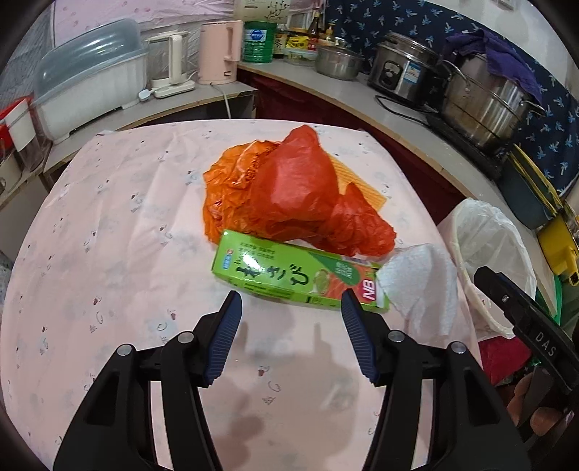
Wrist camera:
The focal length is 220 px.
[request] Next: the spot at (315, 391) or the spot at (332, 277), which is closer to the camera?
[A] the spot at (332, 277) [B] the spot at (315, 391)
[reply] B
[request] Next: the spot at (127, 113) or the spot at (321, 208), which is closer to the camera?
[A] the spot at (127, 113) [B] the spot at (321, 208)
[reply] B
[request] Next: the spot at (359, 152) or the spot at (412, 94), which is closer to the camera?
[A] the spot at (359, 152) [B] the spot at (412, 94)
[reply] A
